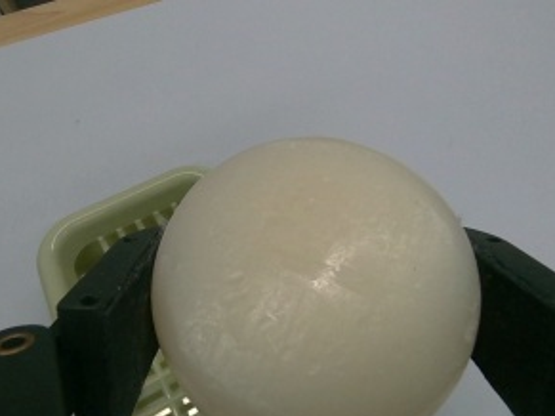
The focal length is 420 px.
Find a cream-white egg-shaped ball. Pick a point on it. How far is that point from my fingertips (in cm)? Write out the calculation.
Where the fingertips would meet: at (296, 256), depth ≈ 11.4 cm
Cream-white egg-shaped ball: at (315, 287), depth ≈ 6.9 cm
Ahead = object depth - fingertip depth = 6.9 - 11.4 = -4.5 cm
Right of the fingertips ≈ -0.1 cm
Down from the fingertips ≈ 0.2 cm
Distance = √(ahead² + right² + down²) = √((-4.5)² + (-0.1)² + 0.2²) = 4.5 cm
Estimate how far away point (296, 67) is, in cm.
26.1
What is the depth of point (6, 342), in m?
0.065
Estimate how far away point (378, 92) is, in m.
0.250
